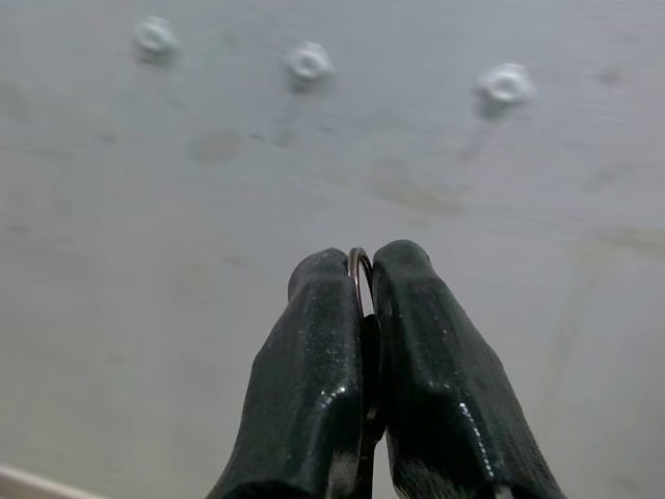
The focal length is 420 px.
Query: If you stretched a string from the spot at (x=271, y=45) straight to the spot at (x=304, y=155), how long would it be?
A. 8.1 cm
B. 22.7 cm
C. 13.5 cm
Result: C.
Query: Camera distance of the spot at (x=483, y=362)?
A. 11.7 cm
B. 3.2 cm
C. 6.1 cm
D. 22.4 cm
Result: C.
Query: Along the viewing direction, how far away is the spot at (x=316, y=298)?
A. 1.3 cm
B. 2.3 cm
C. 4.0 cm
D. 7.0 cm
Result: D.
